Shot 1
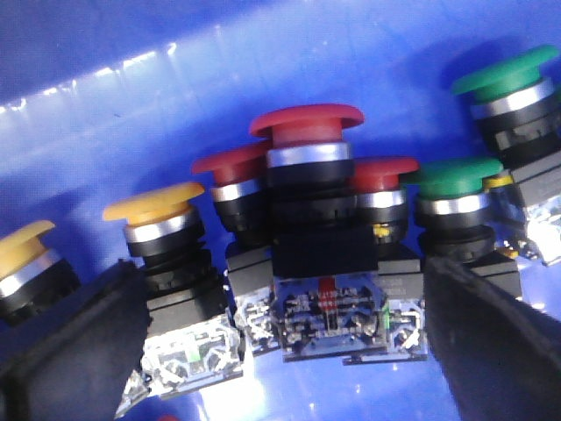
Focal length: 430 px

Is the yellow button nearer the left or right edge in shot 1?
left

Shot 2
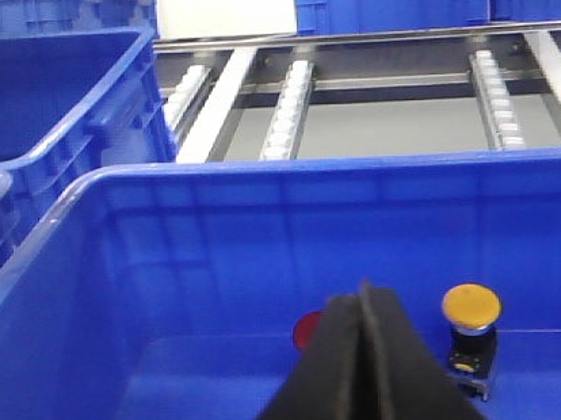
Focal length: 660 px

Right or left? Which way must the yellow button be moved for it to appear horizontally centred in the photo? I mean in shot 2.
left

